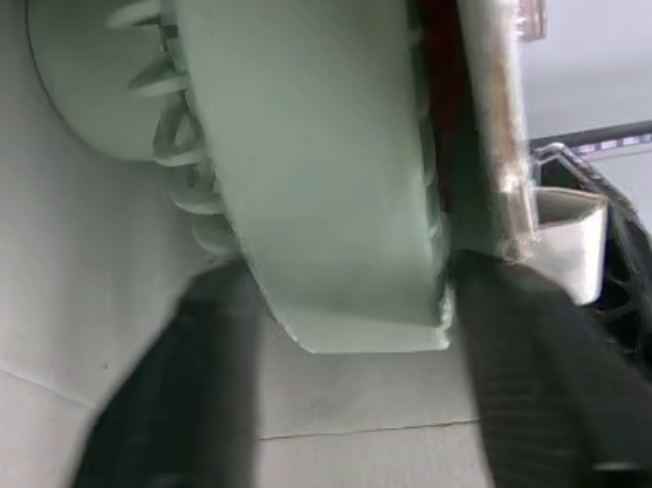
what depth is the surface at (285, 210) at
(in metres) Return JSON.
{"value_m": 0.082}
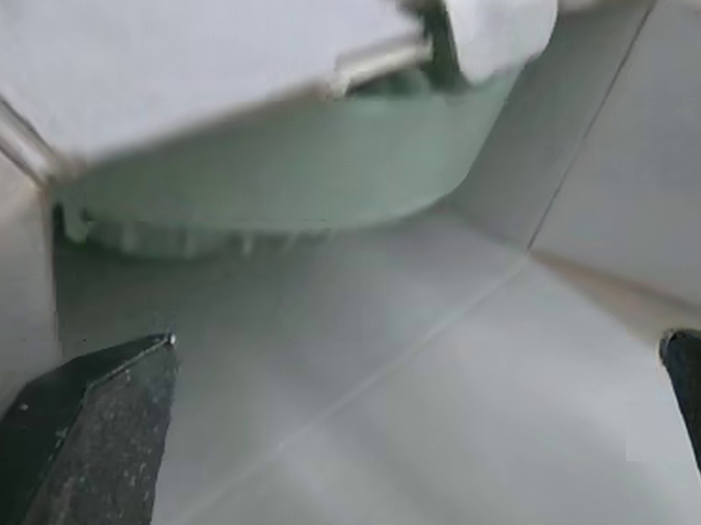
what depth is the surface at (595, 524) at
(in metres) Return JSON.
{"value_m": 0.142}
